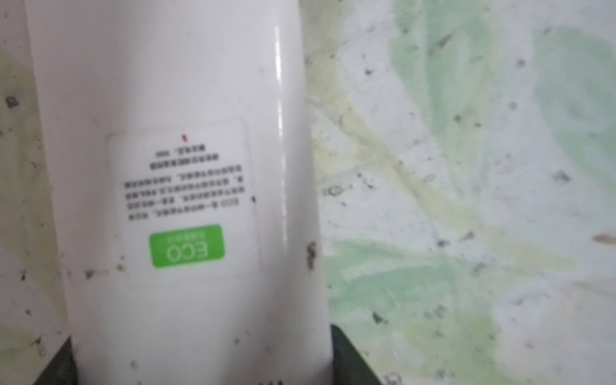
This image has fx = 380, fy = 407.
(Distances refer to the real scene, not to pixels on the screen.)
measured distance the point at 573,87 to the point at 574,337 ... 2 inches
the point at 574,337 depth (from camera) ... 4 inches
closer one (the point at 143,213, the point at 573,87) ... The point at 143,213
